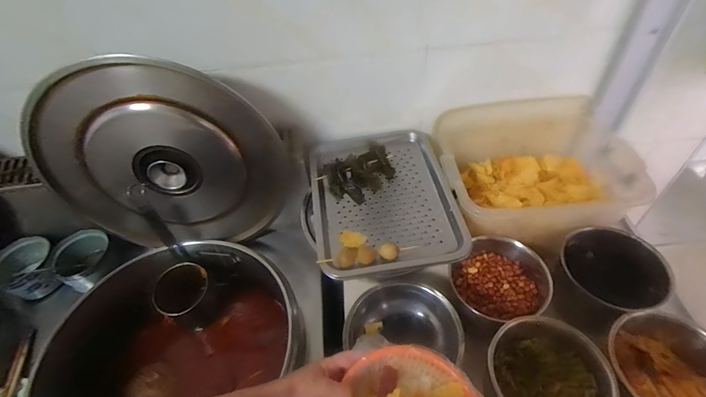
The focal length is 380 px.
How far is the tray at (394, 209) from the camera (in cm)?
74.2
